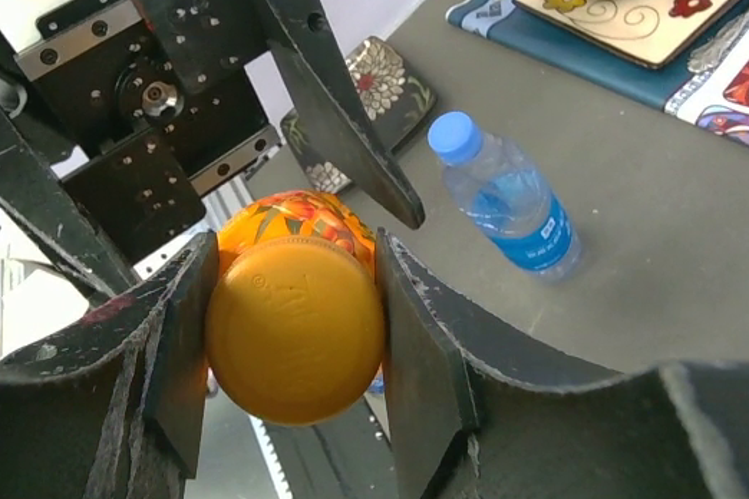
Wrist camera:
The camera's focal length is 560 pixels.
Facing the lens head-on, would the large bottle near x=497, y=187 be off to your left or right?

left

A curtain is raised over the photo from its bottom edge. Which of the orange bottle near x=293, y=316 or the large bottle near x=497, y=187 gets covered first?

the orange bottle

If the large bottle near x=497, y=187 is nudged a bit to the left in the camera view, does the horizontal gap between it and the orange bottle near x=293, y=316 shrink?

yes

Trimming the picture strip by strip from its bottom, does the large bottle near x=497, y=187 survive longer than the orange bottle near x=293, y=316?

yes

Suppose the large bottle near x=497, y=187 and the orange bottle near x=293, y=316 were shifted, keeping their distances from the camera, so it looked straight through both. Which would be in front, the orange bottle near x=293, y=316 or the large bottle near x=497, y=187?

the orange bottle

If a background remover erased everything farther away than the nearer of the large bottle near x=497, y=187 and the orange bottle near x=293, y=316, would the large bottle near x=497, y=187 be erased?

yes

